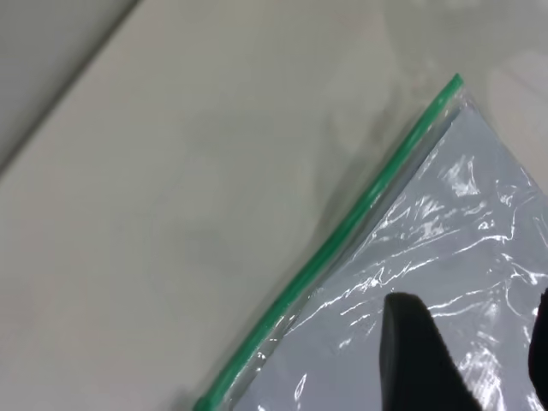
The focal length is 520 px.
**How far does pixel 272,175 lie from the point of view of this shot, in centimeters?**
33.9 cm

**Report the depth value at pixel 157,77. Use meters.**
0.331 m

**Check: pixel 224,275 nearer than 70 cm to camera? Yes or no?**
yes

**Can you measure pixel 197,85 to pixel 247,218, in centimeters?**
9.2 cm

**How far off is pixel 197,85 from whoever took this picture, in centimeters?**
33.6 cm

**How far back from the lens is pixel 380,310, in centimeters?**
33.8 cm

